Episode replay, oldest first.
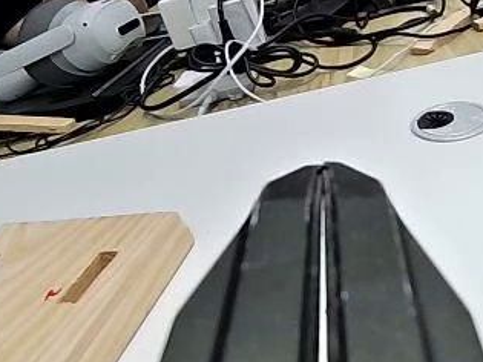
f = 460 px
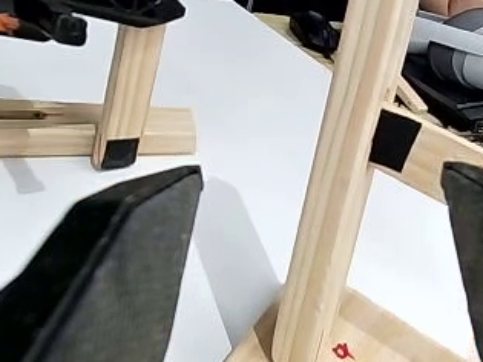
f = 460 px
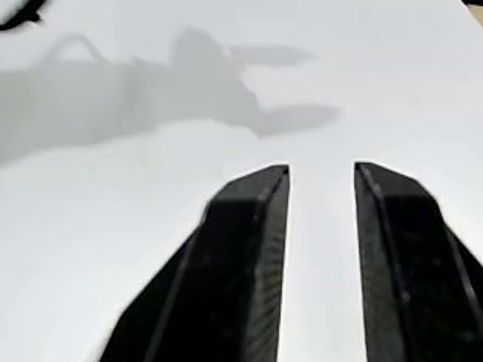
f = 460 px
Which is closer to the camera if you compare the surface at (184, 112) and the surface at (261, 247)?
The surface at (261, 247) is nearer.

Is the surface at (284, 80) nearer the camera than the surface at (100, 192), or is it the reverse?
The closer one is the surface at (100, 192).

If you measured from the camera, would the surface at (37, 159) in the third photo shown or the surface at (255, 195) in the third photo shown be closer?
Closer: the surface at (255, 195) in the third photo shown

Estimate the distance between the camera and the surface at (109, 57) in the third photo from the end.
The depth is 65.5 cm.

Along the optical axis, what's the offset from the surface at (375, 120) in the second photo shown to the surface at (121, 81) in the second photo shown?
by 12.8 cm

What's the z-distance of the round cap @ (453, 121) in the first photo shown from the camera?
30.3 cm.

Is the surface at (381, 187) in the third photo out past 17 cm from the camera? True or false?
false

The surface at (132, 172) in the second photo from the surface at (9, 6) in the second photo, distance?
12.7 cm

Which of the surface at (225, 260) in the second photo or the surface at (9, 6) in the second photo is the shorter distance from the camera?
Pretty sure it's the surface at (9, 6) in the second photo.

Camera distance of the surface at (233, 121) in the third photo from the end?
About 43.0 cm from the camera.

